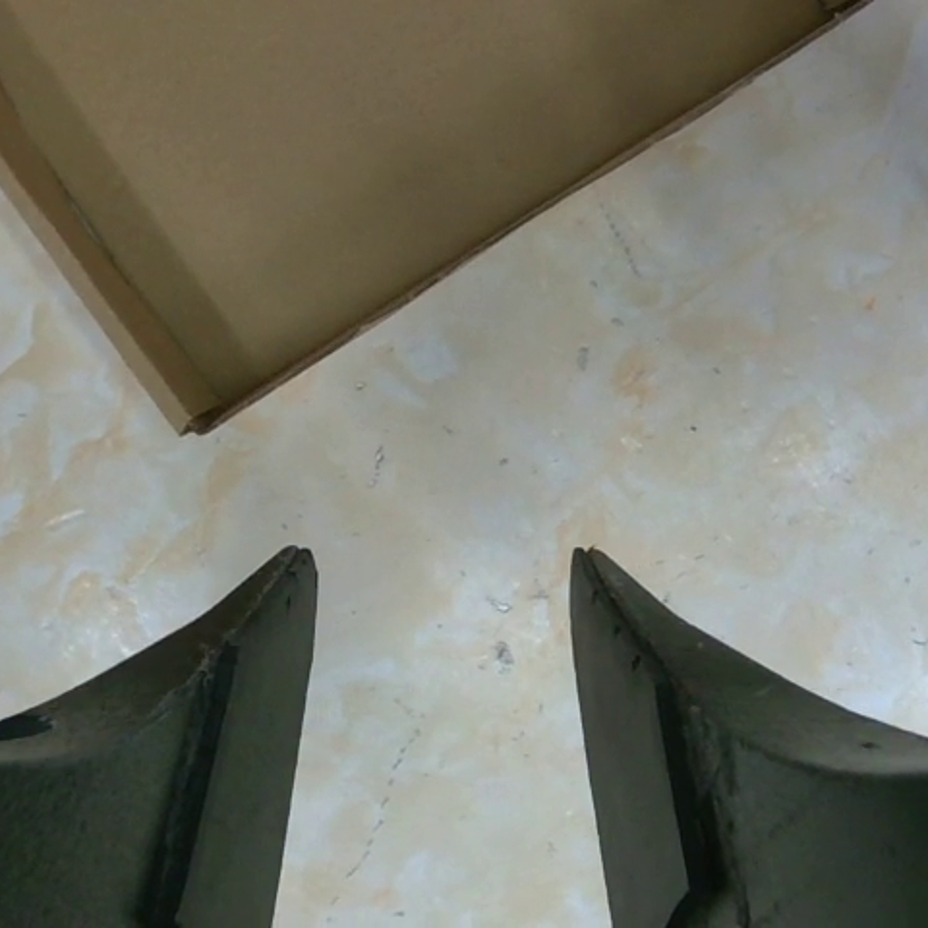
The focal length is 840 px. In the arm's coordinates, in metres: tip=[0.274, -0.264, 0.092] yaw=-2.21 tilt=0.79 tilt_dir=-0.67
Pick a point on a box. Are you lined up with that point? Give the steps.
Box: at (260, 155)
Spot straight below the gripper: (430, 511)
Gap right in the image ≈ -0.044 m
Gap up in the image ≈ 0.091 m
Image right, in the arm's axes = (cos(yaw), sin(yaw)) = (cos(-2.21), sin(-2.21)) = (-0.597, -0.803)
Image up, in the arm's axes = (-sin(yaw), cos(yaw)) = (0.803, -0.597)
Move = gap right * image right + gap up * image up = -0.044 * (-0.597, -0.803) + 0.091 * (0.803, -0.597) = (0.099, -0.019) m
Goal = tip + move = (0.274, -0.264) + (0.099, -0.019) = (0.373, -0.283) m
Distance to move = sqrt(0.099^2 + (-0.019)^2) = 0.101 m
Lined up (within 0.02 m)? 0.101 >= 0.02, so no
